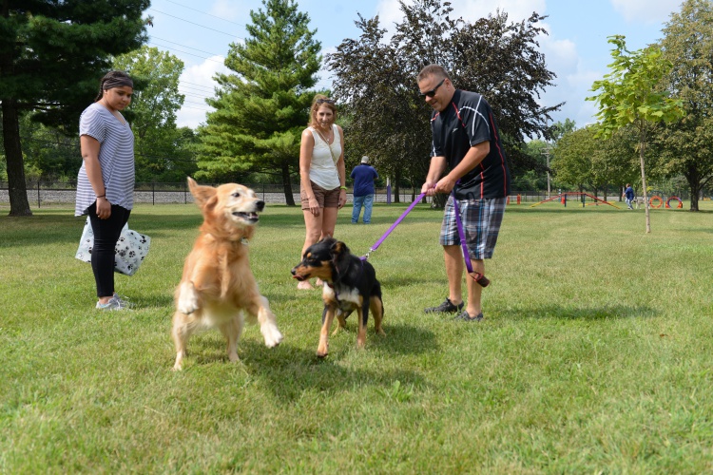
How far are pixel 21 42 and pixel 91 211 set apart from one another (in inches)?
639

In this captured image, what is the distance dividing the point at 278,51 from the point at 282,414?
3779 centimetres

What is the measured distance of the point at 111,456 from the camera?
235cm

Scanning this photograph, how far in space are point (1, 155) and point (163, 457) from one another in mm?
63554

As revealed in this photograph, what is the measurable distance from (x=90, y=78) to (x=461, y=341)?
17.4 meters

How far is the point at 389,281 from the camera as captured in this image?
711 cm

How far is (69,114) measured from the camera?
18656 mm

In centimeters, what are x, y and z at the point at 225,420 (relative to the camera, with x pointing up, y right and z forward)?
(-103, -73, 273)

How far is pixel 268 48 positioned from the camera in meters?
36.8

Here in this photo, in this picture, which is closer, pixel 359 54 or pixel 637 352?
pixel 637 352

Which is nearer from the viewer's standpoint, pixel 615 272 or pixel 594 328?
pixel 594 328

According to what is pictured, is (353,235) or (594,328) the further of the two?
(353,235)

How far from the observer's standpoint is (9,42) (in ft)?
51.0

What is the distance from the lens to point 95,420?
269 centimetres

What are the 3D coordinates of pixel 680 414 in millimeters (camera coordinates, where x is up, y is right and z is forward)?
(-975, 1780, 2682)

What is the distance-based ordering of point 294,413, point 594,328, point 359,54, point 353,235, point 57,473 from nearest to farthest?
1. point 57,473
2. point 294,413
3. point 594,328
4. point 353,235
5. point 359,54

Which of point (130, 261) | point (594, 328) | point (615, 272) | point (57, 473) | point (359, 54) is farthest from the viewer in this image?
point (359, 54)

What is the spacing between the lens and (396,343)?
13.7 feet

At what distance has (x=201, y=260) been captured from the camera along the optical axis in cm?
329

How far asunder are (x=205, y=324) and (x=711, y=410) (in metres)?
3.18

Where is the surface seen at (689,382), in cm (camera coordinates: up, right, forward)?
(-93, 214, 313)

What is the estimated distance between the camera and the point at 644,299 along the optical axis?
5.67 meters

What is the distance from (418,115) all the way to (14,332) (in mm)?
28071
